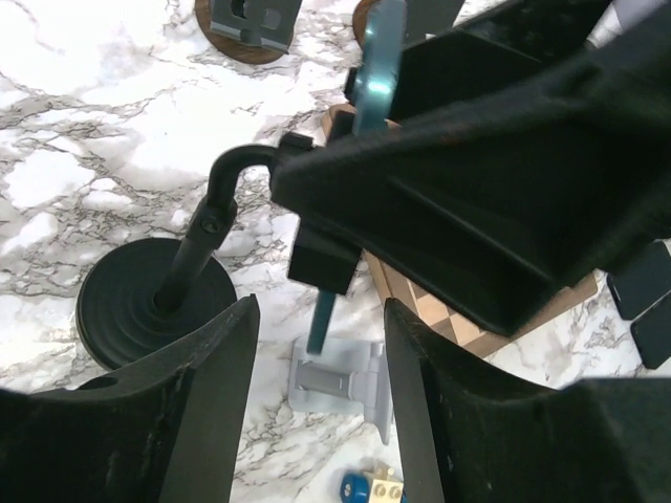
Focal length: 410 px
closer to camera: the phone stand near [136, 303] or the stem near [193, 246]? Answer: The stem.
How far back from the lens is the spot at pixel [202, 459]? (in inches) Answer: 3.4 inches.
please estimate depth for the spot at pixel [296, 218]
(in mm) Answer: 386 millimetres.
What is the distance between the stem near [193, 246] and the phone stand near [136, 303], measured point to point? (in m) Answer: 0.126 metres.
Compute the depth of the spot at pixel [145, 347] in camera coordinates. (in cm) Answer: 30.0 centimetres.
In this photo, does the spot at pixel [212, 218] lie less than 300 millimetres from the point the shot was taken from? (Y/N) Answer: Y.
